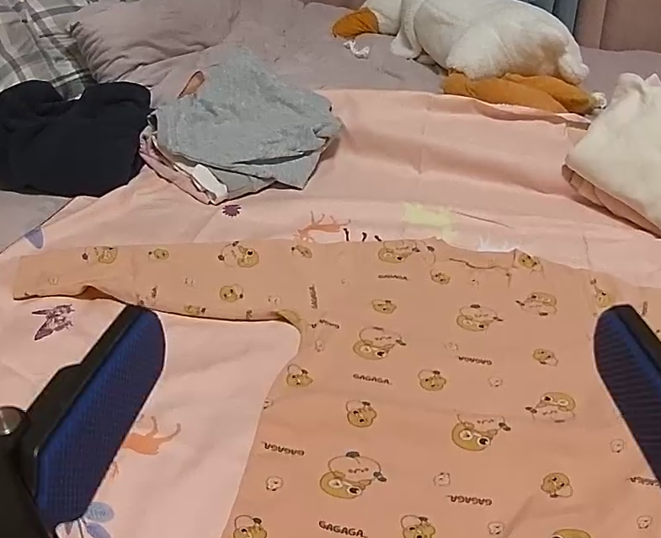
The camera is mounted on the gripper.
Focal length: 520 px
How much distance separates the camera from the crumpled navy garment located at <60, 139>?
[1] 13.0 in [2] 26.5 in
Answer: 2
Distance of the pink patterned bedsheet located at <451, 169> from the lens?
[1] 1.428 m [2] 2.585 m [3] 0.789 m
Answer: 3
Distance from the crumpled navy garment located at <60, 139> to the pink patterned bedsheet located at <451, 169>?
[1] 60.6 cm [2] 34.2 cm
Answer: 1
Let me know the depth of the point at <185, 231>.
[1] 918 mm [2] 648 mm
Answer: 2
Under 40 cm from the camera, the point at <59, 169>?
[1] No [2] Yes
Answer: 1
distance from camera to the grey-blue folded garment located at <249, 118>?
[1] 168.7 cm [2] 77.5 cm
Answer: 2
